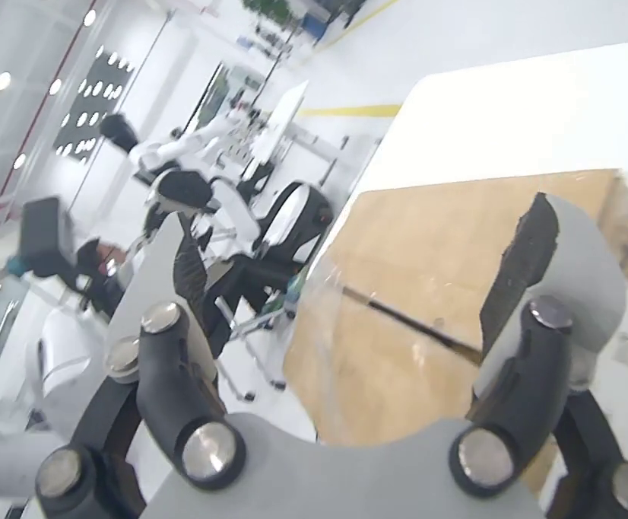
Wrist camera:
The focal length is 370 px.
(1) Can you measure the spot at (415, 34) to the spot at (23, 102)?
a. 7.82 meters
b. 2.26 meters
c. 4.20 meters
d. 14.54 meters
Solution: a
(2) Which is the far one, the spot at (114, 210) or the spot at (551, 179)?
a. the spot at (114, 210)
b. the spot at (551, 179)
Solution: a
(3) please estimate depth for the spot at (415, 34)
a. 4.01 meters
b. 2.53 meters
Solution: b
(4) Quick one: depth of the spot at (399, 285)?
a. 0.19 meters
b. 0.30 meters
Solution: b
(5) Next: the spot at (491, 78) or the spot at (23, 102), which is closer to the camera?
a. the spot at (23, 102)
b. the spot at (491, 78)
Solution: b
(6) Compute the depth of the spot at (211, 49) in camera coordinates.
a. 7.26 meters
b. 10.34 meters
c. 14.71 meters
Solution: a
